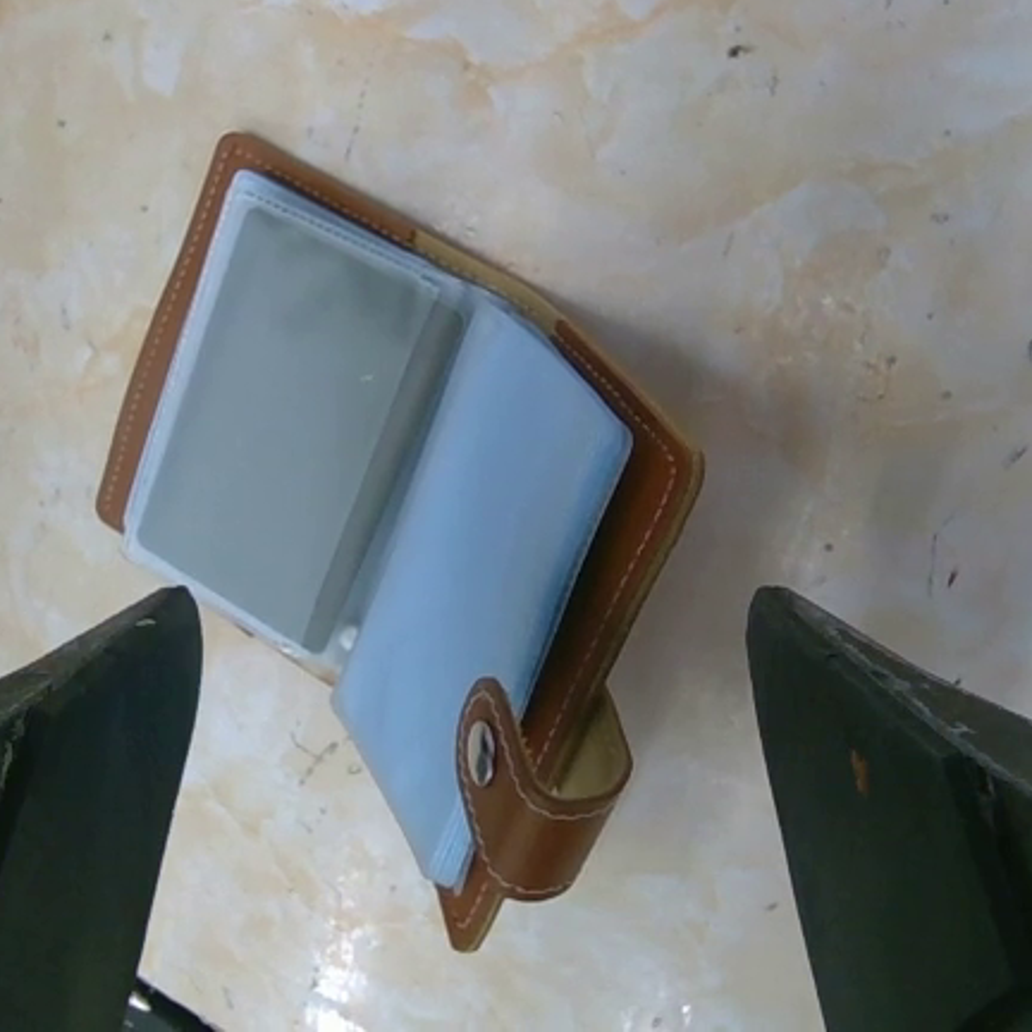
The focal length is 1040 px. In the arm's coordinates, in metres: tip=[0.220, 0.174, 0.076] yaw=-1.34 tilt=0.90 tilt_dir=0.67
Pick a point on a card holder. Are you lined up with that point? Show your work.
Card holder: at (275, 385)
Where the gripper would land if lowered vertically: (527, 587)
Error right in the picture ≈ -0.076 m
Error up in the picture ≈ 0.031 m
Picture right, in the arm's axes = (cos(yaw), sin(yaw)) = (cos(-1.34), sin(-1.34)) = (0.229, -0.973)
Picture up, in the arm's axes = (-sin(yaw), cos(yaw)) = (0.973, 0.229)
Move = error right * picture right + error up * picture up = -0.076 * (0.229, -0.973) + 0.031 * (0.973, 0.229) = (0.013, 0.081) m
Target = tip + move = (0.220, 0.174) + (0.013, 0.081) = (0.233, 0.255) m
Length of the move = sqrt(0.013^2 + 0.081^2) = 0.082 m
Lined up (within 0.02 m)? 0.082 >= 0.02, so no
